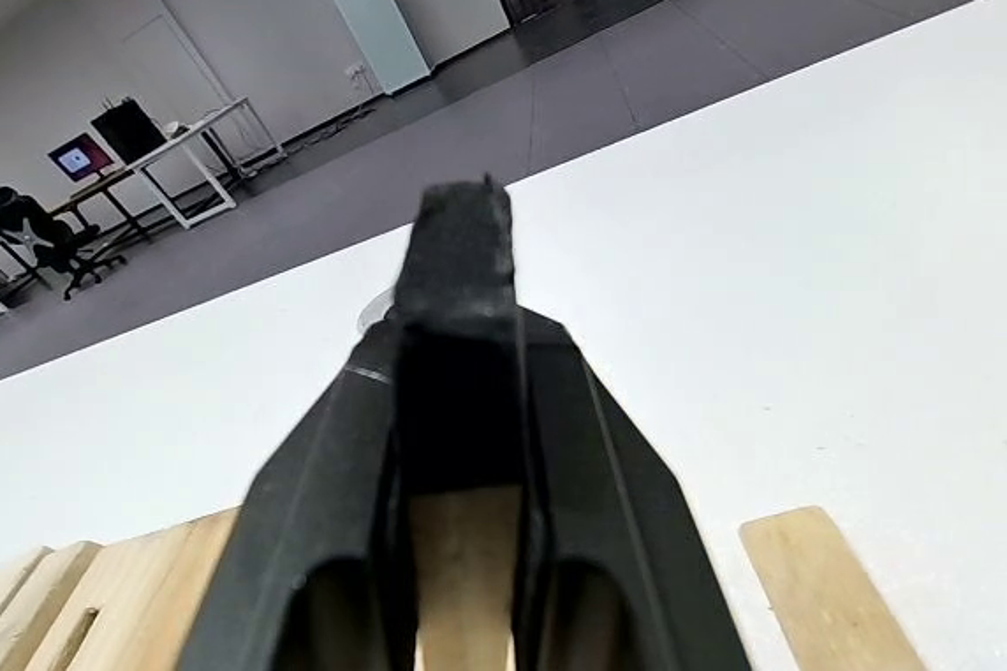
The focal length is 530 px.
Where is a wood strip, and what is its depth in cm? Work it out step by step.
Location: (838, 626)
Edge pixels: (780, 624), (869, 580)
Size in pixels = √((869 − 780)² + (624 − 580)²) = 99 px
Actual size ≈ 2.4 cm
Distance from the camera = focal length × actual size ÷ size in pixels = 530 × 2.4 ÷ 99 = 12.8 cm
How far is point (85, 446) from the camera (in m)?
0.419
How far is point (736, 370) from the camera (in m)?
0.206
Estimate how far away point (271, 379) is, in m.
0.369
